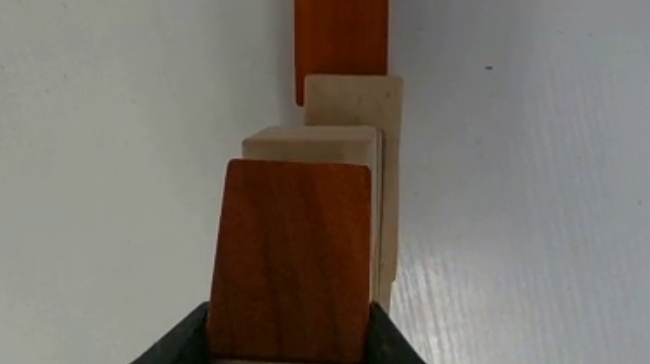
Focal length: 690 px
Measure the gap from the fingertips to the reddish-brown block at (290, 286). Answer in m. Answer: 0.020 m.
